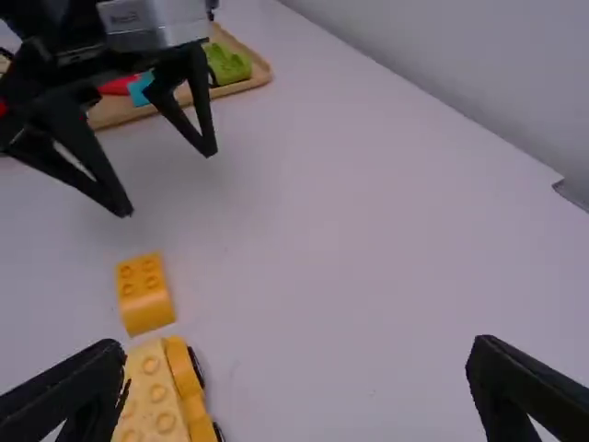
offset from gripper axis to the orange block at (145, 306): 10.2cm to the left; 8.1cm down
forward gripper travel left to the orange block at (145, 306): 12.3cm
